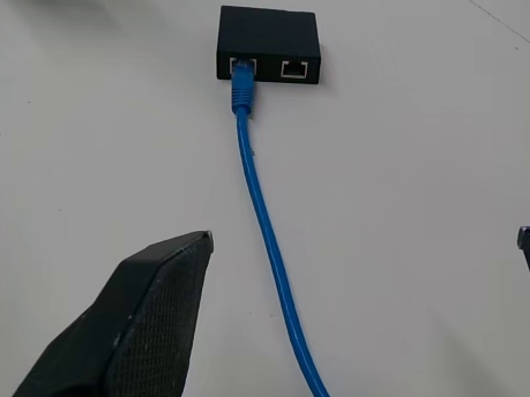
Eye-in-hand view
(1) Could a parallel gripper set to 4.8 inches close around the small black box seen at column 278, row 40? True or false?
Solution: true
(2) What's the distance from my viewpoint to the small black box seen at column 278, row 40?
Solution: roughly 0.247 meters
